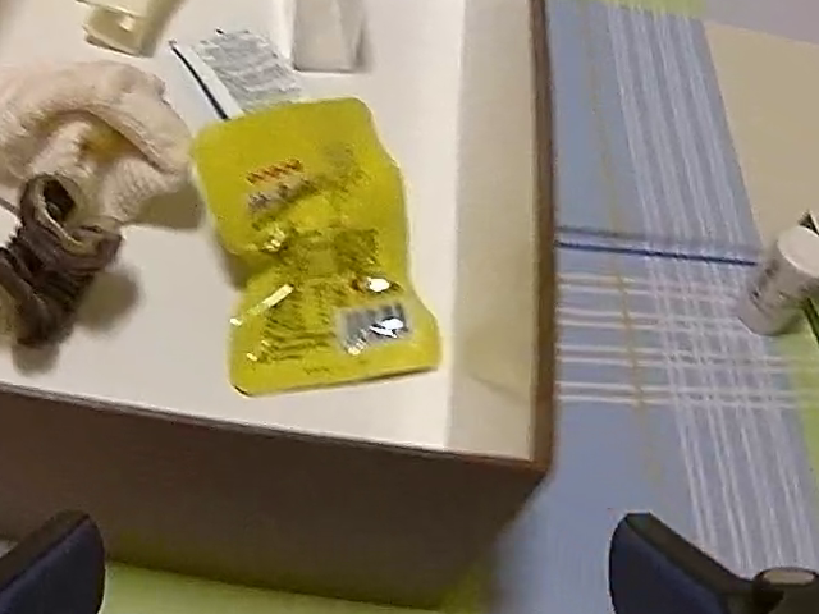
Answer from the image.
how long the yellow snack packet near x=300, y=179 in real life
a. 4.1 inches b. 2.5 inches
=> a
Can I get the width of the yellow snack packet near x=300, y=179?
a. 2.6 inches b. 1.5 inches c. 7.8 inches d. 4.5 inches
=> a
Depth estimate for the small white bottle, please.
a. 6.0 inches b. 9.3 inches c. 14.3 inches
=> c
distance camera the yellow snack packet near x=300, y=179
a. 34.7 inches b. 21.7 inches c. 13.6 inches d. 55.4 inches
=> c
